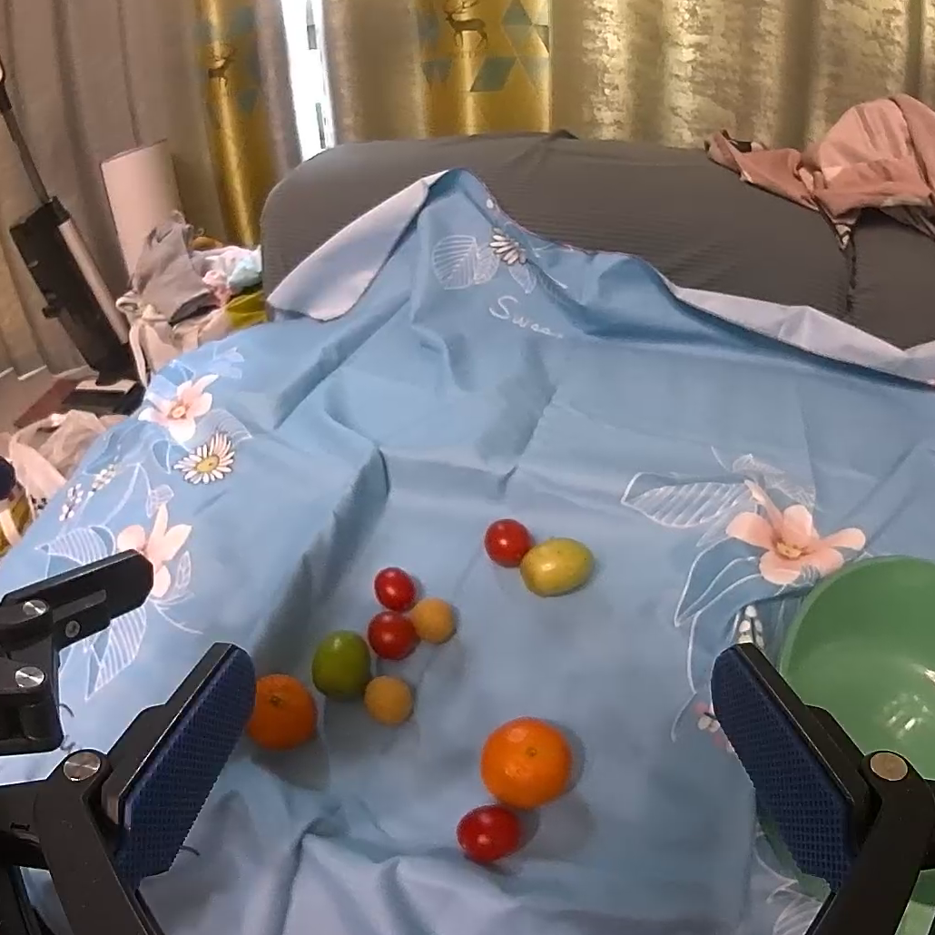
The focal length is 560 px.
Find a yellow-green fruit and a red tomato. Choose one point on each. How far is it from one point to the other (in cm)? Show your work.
Yellow-green fruit: pixel (557, 565), depth: about 33.9 cm
Red tomato: pixel (487, 831), depth: about 22.2 cm
Difference in the image plane: about 11.8 cm
Depth difference = 33.9 - 22.2 = 11.7 cm
Distance = sqrt(difference in the image plane^2 + depth difference^2) = sqrt(11.8^2 + 11.7^2) = 16.6 cm
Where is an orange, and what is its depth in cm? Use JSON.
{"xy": [280, 711], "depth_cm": 26.2}
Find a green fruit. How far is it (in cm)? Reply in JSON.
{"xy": [341, 664], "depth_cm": 29.3}
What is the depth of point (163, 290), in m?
0.665
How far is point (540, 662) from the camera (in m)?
0.317
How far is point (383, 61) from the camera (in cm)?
83.0
